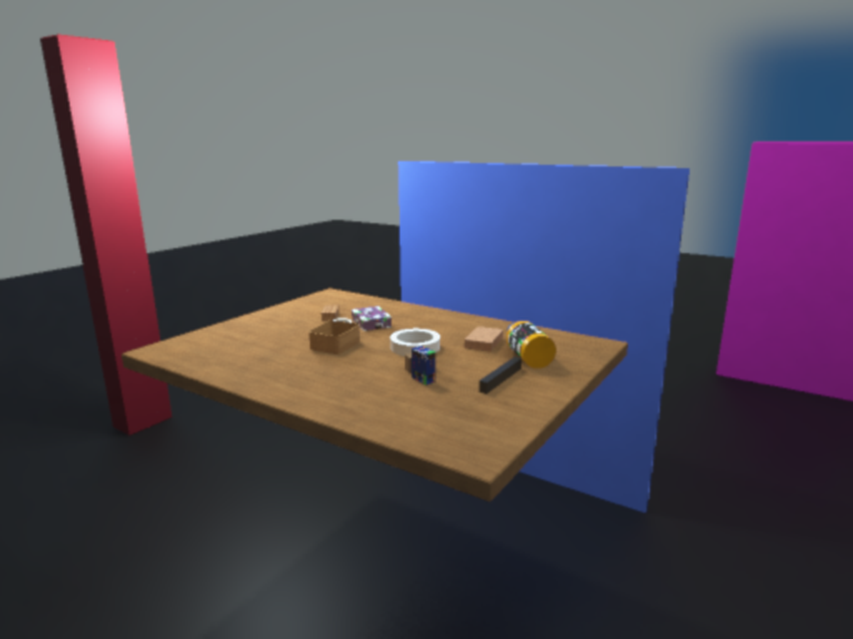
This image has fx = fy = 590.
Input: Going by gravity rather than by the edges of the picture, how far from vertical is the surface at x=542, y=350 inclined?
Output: 0°
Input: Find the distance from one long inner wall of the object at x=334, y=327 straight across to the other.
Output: 0.070 meters
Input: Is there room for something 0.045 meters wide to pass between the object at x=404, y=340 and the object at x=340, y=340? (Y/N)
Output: Y
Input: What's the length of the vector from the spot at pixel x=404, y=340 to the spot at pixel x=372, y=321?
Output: 0.111 meters
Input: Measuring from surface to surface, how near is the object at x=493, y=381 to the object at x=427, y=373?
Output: 0.082 meters
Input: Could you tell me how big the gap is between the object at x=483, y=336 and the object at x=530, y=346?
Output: 0.021 meters
